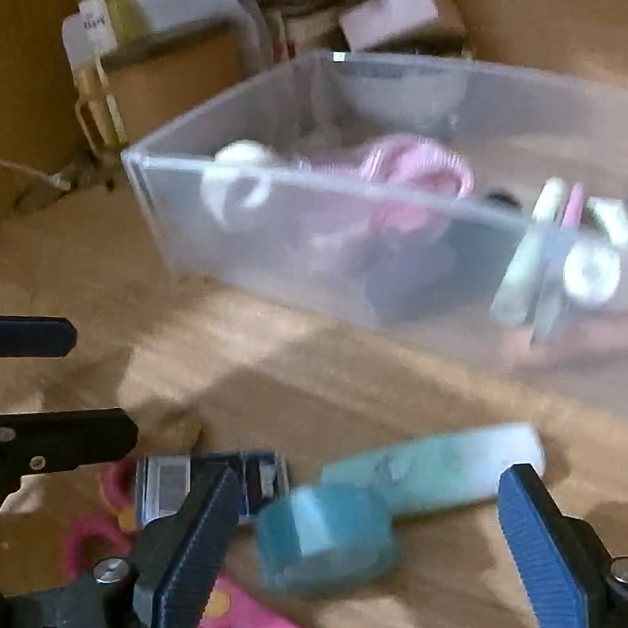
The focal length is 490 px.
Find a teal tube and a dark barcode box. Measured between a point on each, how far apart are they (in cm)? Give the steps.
Teal tube: at (439, 460), depth ≈ 15.1 cm
Dark barcode box: at (262, 472), depth ≈ 16.0 cm
Gap across the image ≈ 5.9 cm
Depth gap = 16.0 - 15.1 = 0.9 cm
Straight-line distance = √(gap across the image² + depth gap²) = √(5.9² + 0.9²) = 6.0 cm
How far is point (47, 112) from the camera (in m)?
0.37
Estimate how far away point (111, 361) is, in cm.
21.8
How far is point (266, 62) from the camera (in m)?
0.30
